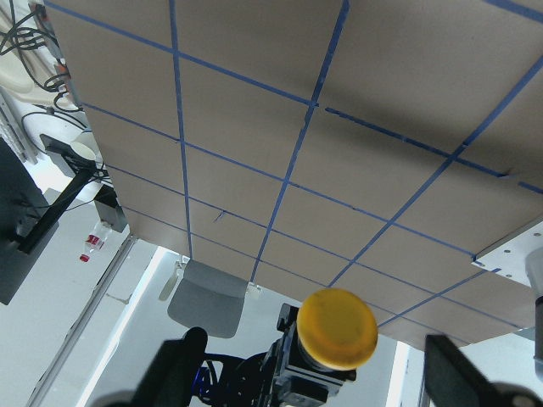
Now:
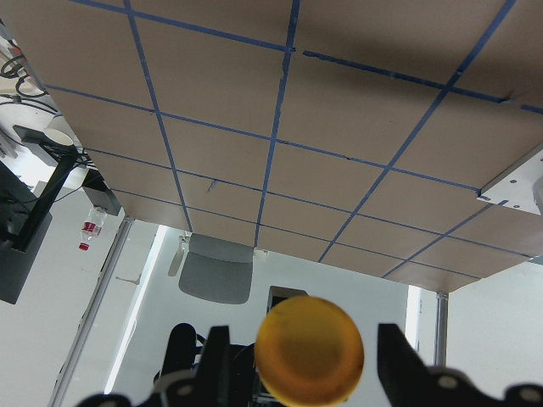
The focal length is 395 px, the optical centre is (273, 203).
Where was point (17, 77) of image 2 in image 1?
[57, 92]
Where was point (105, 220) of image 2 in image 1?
[109, 236]
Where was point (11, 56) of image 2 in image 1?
[55, 72]
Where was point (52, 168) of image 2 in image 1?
[68, 178]
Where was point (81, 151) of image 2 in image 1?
[99, 166]
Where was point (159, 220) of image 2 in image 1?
[162, 242]
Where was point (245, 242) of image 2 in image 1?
[242, 276]
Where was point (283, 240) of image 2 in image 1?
[280, 279]
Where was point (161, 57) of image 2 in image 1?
[196, 94]
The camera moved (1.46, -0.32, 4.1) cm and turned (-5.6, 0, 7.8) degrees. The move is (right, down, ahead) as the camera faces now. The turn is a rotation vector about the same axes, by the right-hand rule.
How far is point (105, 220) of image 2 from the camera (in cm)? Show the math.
Same point in image 1: (109, 236)
Lens distortion: small
Without the rotation = (109, 236) rotated by (5.6, 0, -7.8) degrees = (113, 219)
Disparity in x = 113 - 105 = 8 px, too small to triangulate
Estimated depth ≈ 150.7 cm
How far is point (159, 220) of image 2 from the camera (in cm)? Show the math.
Same point in image 1: (162, 242)
Lens distortion: small
Without the rotation = (162, 242) rotated by (5.6, 0, -7.8) degrees = (166, 218)
Disparity in x = 166 - 159 = 7 px, too small to triangulate
Estimated depth ≈ 141.0 cm
